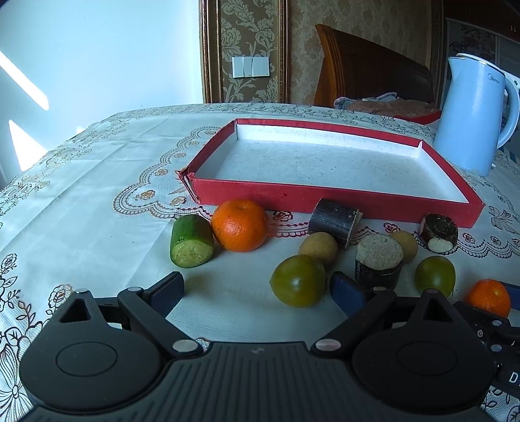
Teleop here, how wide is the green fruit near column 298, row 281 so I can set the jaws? 34 mm
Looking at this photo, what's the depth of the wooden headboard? 1125 mm
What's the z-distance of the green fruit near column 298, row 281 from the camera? 133 mm
